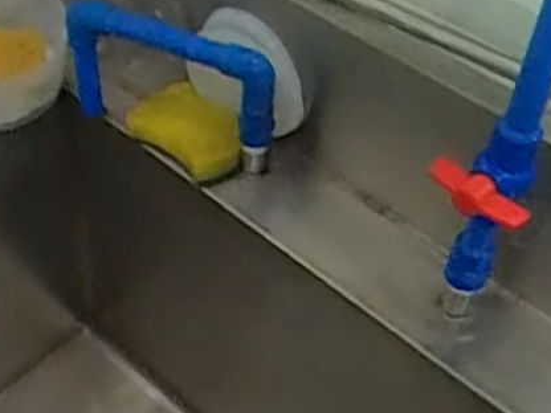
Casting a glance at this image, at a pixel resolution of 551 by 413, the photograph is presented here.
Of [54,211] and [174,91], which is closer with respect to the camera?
[174,91]

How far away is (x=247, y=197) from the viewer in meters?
0.748

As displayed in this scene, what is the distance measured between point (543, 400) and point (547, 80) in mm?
238

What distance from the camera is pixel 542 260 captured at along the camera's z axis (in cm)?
64.9

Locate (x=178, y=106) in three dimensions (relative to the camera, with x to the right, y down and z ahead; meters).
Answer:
(-0.083, -0.085, 0.759)

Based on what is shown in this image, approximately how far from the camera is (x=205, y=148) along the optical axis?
733mm

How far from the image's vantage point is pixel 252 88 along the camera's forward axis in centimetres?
67.6

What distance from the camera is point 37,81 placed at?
698 mm

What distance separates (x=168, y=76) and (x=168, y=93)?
23 millimetres

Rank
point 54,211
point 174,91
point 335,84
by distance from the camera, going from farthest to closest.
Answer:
point 54,211
point 174,91
point 335,84

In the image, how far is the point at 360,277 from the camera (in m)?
0.755

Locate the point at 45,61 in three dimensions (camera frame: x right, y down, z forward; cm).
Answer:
(-18.9, -11.9, 72.9)

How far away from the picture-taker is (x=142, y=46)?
2.251ft

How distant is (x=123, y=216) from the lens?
0.901 m

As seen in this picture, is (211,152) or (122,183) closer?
(211,152)

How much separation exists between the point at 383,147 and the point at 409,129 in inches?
1.28

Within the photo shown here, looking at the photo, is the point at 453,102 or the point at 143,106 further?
the point at 143,106

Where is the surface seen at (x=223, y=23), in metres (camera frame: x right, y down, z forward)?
(-0.042, -0.146, 0.710)

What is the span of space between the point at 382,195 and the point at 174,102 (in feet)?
0.629

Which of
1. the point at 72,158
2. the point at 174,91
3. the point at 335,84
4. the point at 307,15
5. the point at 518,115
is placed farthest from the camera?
the point at 72,158

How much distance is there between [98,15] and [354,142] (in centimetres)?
21.7

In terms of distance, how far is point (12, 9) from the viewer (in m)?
0.831

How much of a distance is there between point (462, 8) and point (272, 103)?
185 mm
